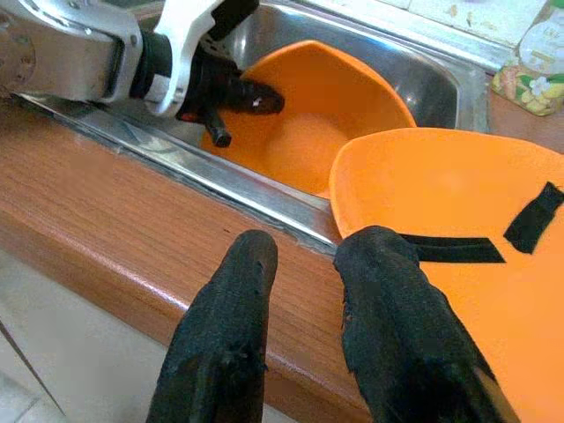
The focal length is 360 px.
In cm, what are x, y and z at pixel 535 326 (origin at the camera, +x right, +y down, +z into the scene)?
(12.0, 5.6, 16.7)

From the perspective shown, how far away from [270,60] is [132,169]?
0.515ft

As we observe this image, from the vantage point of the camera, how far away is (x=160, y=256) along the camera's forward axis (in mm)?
163

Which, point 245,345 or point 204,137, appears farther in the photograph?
point 204,137

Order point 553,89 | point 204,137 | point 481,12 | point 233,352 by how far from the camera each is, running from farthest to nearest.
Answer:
point 481,12, point 553,89, point 204,137, point 233,352

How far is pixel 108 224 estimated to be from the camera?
170mm

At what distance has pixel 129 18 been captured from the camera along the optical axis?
0.230 m

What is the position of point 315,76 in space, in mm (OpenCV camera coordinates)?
(30, -115, 307)

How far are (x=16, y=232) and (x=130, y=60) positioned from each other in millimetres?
127

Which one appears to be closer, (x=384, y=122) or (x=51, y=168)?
(x=51, y=168)

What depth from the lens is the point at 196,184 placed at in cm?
20.0

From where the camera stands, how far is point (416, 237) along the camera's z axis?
0.193 meters

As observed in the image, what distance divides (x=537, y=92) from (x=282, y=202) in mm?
380

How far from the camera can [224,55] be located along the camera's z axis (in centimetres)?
27.1

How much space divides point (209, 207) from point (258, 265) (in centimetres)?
11.3

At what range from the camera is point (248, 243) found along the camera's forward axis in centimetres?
9.2

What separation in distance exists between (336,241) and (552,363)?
0.349 feet

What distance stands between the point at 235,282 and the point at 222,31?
0.246m

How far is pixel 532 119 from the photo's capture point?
402 millimetres

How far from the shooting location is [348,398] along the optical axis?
0.441ft

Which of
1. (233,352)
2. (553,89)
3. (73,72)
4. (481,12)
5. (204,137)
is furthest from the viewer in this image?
(481,12)

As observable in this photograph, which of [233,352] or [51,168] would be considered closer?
[233,352]

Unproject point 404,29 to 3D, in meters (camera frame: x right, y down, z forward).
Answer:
(0.184, -0.266, 0.523)
